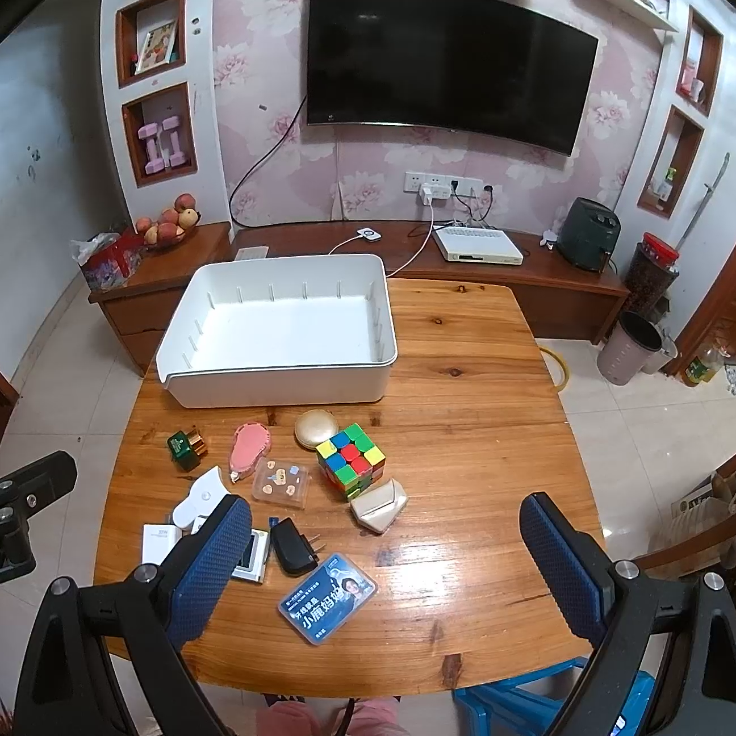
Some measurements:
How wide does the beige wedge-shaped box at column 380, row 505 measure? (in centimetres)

5.9 centimetres

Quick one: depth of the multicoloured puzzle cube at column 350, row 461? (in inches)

14.0 inches

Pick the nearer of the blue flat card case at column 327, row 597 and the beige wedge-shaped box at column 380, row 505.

The blue flat card case

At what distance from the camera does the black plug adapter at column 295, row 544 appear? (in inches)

12.9 inches

